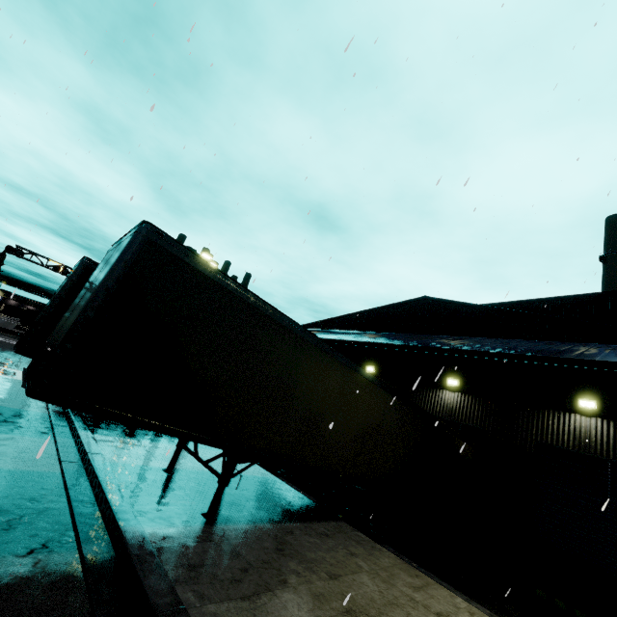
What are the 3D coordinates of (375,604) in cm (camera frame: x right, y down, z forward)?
(100, 442, 460)

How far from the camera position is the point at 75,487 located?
18.6 ft

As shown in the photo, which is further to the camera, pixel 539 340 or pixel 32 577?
pixel 539 340

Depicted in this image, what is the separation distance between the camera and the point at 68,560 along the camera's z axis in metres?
3.95

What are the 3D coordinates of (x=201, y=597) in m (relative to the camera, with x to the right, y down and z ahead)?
(-1.27, 3.41, 3.65)

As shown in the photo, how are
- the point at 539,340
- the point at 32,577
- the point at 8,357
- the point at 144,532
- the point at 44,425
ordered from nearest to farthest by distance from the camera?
the point at 32,577 < the point at 144,532 < the point at 44,425 < the point at 539,340 < the point at 8,357

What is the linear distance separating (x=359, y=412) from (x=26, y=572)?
6637 millimetres

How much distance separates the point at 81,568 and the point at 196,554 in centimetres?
139

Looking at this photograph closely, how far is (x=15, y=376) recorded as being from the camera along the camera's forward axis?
45.8 ft

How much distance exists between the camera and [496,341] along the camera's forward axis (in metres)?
13.0

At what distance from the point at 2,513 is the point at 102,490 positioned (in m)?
1.29

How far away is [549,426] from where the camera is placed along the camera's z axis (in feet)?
40.5

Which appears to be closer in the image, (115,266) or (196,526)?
(115,266)

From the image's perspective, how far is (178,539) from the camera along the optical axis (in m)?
4.69

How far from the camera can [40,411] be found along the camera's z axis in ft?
32.6

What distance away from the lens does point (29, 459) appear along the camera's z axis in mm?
6375

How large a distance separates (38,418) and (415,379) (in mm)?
15998

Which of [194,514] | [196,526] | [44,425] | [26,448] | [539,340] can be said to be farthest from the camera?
[539,340]

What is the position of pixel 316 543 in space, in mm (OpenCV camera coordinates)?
(161, 4598, 6043)

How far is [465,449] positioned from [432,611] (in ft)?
31.1

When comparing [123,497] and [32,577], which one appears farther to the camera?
[123,497]

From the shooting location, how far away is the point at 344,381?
313 inches

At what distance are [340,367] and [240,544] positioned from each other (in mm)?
4126
